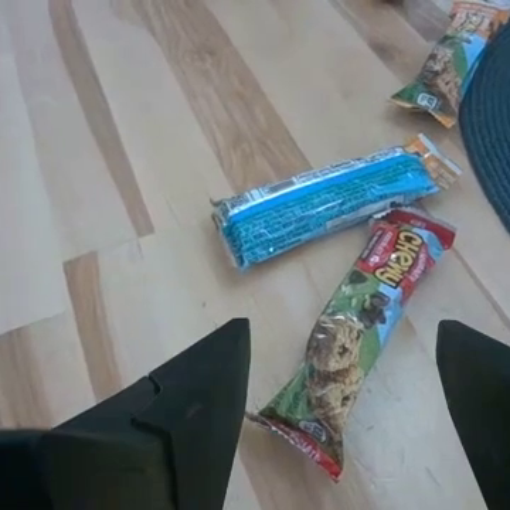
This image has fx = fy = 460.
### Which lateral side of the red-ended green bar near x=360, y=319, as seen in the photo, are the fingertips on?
left

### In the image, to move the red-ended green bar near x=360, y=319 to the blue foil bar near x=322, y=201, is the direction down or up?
up

